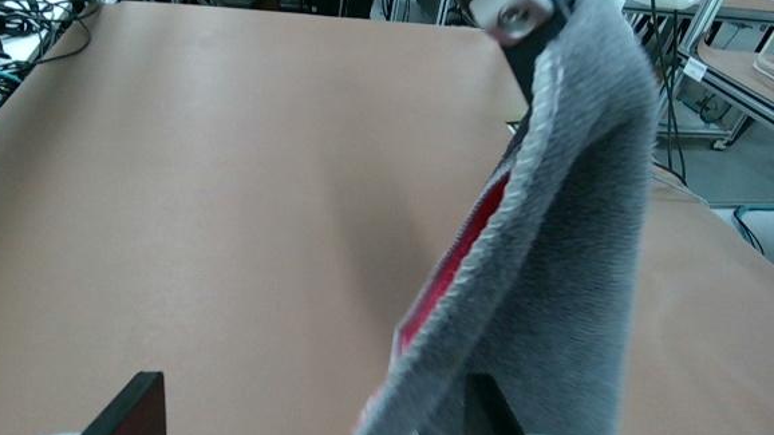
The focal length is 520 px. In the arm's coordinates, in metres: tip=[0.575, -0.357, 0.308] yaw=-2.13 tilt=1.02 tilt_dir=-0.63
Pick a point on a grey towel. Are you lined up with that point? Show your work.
Grey towel: pixel (525, 304)
Where the gripper would land if lowered straight down: below the picture
Offset right in the picture ~ 0.070 m
Offset up in the picture ~ 0.026 m
Picture right, in the arm's axes = (cos(yaw), sin(yaw)) = (cos(-2.13), sin(-2.13)) = (-0.531, -0.848)
Picture up, in the arm's axes = (-sin(yaw), cos(yaw)) = (0.848, -0.531)
Move = offset right * picture right + offset up * picture up = 0.070 * (-0.531, -0.848) + 0.026 * (0.848, -0.531) = (-0.015, -0.073) m
New position = tip + move = (0.575, -0.357) + (-0.015, -0.073) = (0.560, -0.430) m
Length of the move = sqrt((-0.015)**2 + (-0.073)**2) = 0.075 m
Lined up (within 0.02 m)? 0.075 >= 0.02, so no
